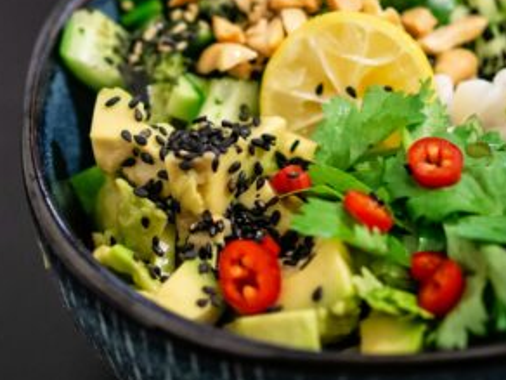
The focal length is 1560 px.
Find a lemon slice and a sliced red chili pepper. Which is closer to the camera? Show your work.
Lemon slice: pixel (338, 66), depth ≈ 44.3 cm
Sliced red chili pepper: pixel (248, 276), depth ≈ 38.5 cm
Comparison: 38.5 < 44.3
Answer: sliced red chili pepper
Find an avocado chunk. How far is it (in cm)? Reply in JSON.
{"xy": [136, 224], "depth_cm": 42.0}
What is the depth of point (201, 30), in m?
0.479
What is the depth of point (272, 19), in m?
0.474
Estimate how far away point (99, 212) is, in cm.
43.9
